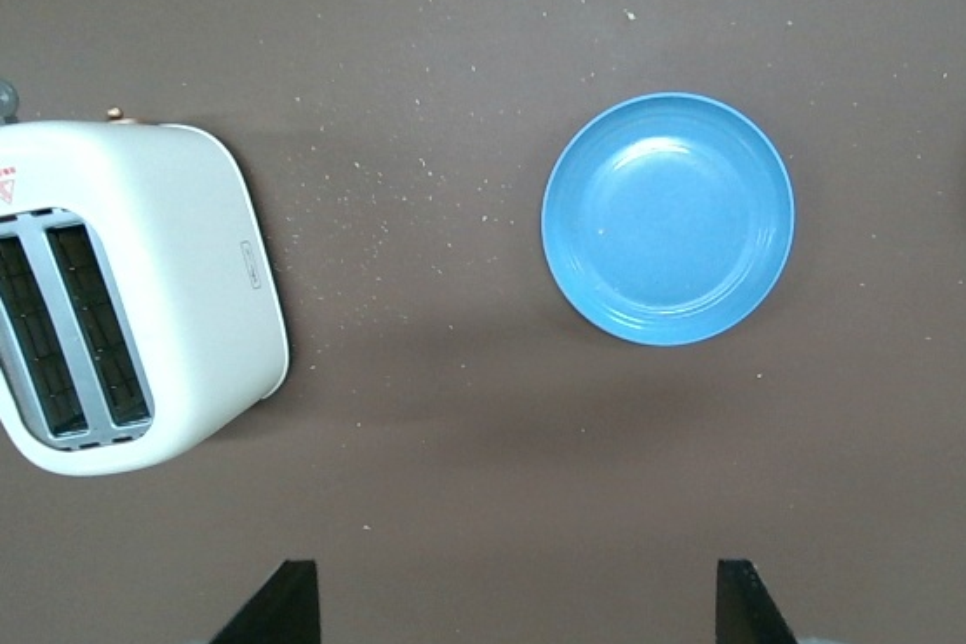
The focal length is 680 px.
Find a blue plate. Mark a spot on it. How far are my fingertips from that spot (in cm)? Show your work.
Where the fingertips would meet: at (520, 573), depth: about 16.4 cm
Blue plate: at (670, 218), depth: about 54.5 cm
Ahead = object depth - fingertip depth = 54.5 - 16.4 = 38.1 cm
Right of the fingertips: about 9.7 cm
Down from the fingertips: about -14.3 cm
Total distance = sqrt(ahead^2 + right^2 + down^2) = sqrt(38.1^2 + 9.7^2 + (-14.3)^2) = 41.8 cm
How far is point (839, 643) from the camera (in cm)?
64.2
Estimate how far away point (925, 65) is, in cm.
52.1
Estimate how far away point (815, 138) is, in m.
0.535
